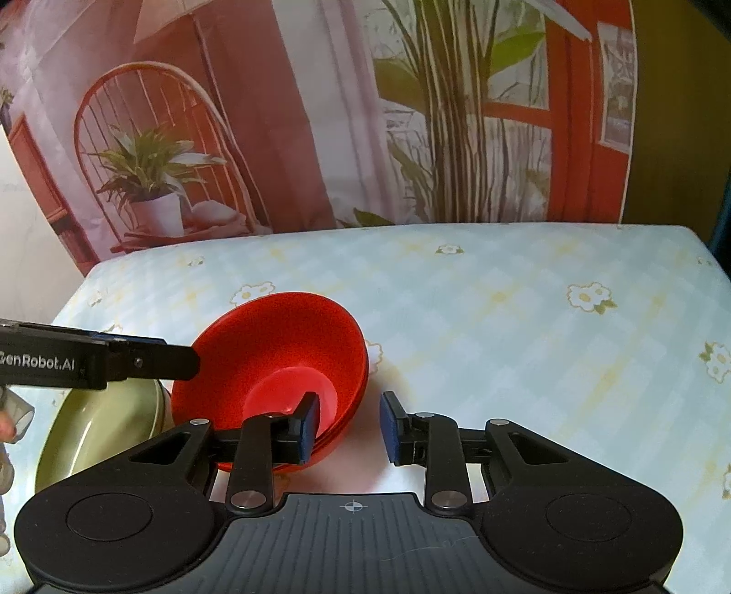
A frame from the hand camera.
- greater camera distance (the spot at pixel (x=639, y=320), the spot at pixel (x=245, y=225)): spot at pixel (x=245, y=225)
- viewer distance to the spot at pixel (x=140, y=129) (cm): 41.1
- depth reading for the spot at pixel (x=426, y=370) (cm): 22.6
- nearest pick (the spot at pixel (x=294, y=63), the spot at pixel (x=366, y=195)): spot at pixel (x=294, y=63)
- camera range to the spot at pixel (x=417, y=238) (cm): 34.4
